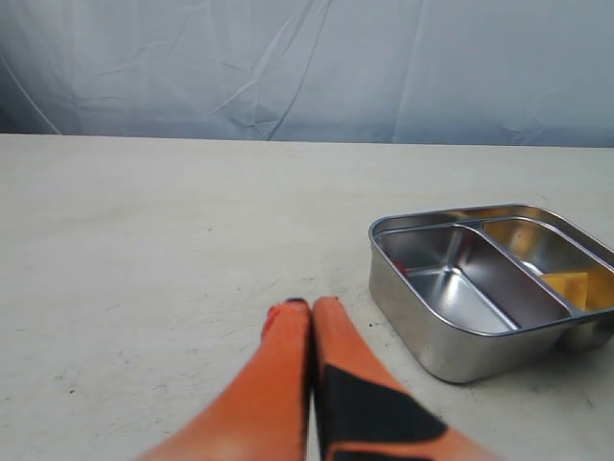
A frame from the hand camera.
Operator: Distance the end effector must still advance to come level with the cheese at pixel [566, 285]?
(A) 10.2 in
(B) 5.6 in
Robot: A
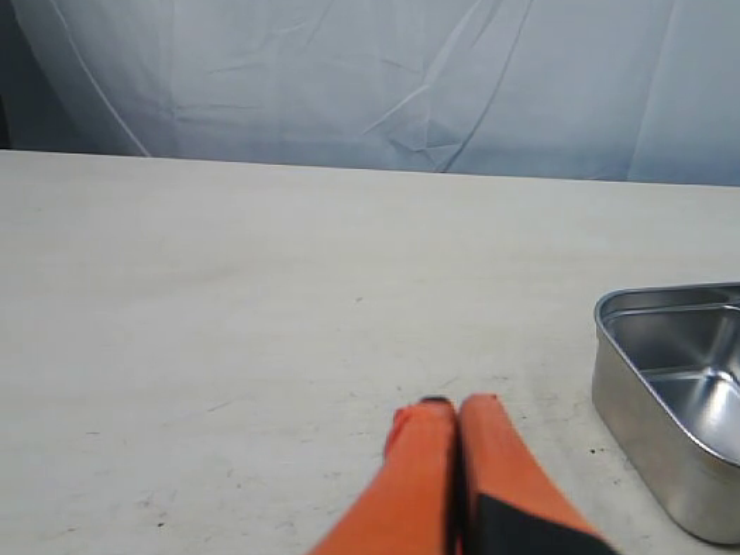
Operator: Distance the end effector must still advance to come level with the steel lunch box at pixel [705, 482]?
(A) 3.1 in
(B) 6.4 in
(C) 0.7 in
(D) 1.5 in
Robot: B
